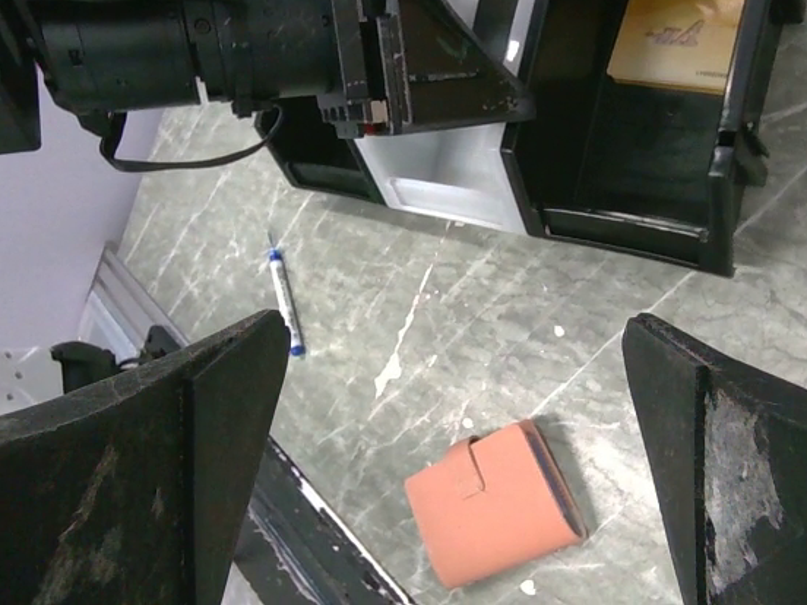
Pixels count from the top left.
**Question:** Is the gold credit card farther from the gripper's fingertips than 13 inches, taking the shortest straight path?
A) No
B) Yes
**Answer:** A) No

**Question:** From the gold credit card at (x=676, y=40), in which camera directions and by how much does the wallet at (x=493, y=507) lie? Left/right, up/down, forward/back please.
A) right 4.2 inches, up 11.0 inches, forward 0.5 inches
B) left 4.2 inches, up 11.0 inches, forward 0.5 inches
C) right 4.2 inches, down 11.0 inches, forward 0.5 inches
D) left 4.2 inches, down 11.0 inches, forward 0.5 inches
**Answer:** D) left 4.2 inches, down 11.0 inches, forward 0.5 inches

